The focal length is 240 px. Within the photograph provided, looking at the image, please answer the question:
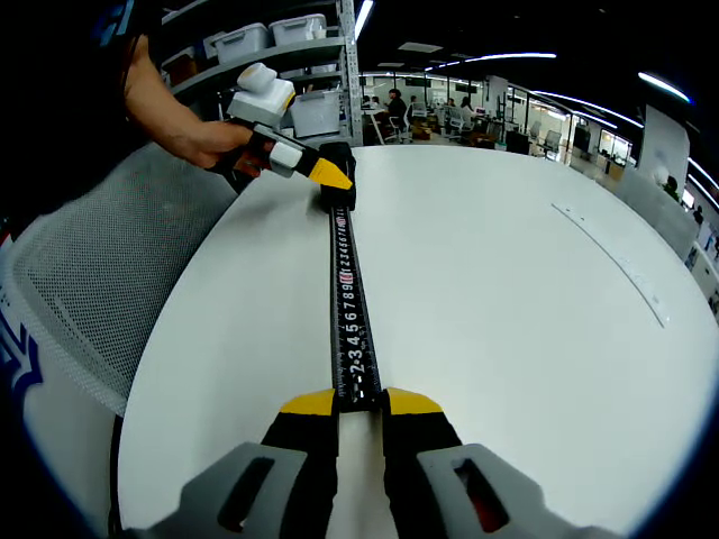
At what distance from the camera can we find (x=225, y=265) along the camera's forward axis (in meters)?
0.234

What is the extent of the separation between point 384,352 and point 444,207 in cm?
22.9

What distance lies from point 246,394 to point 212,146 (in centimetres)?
26.3

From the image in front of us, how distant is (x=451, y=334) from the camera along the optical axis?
15.5cm

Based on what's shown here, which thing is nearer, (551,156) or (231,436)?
(231,436)

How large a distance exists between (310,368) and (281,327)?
44 mm

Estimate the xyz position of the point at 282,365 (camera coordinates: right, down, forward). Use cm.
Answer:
(-5.4, 5.9, 14.4)

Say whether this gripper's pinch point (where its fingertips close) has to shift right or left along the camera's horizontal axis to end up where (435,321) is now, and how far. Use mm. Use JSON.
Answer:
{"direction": "right", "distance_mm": 48}

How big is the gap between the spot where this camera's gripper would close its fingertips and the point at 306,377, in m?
0.042

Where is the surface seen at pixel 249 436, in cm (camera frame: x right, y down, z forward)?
(-6.7, 9.5, 10.5)

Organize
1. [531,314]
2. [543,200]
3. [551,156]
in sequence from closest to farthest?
[531,314], [543,200], [551,156]

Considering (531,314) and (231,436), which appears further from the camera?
(531,314)

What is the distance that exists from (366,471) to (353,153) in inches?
25.65

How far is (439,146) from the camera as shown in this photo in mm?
637

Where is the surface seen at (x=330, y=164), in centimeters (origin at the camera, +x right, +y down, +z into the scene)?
(-3.7, -12.8, 24.8)

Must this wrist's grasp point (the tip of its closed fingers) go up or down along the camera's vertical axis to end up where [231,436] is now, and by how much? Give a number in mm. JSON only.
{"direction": "down", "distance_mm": 36}

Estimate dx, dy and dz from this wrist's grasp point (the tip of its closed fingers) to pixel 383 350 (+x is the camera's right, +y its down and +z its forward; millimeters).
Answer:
(9, -13, 24)

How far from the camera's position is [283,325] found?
17.0 cm

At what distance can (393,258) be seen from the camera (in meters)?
0.221

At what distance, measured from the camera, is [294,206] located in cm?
33.3

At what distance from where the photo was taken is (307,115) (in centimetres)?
102.5

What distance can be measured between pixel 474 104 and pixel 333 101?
18.273 ft

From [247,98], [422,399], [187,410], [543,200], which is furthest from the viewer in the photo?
[543,200]

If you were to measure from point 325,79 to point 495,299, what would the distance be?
98.49 inches

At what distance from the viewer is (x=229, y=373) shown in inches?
5.44

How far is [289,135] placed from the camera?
1.048 metres
